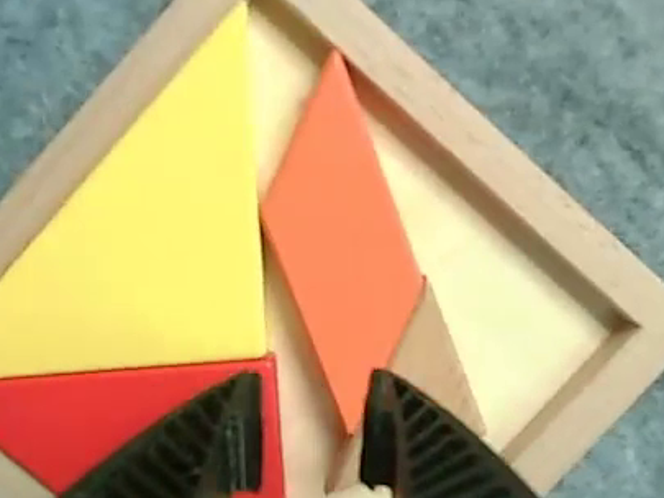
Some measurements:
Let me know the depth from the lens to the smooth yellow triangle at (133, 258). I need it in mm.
142mm or so.
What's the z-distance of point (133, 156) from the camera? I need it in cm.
The depth is 14.1cm.
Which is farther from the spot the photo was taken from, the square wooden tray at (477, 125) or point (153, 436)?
I think the square wooden tray at (477, 125).
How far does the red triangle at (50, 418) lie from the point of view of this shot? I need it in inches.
I'd estimate 5.7in.
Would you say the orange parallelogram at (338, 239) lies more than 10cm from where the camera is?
yes
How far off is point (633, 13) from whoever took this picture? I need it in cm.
It's about 15.3cm away.
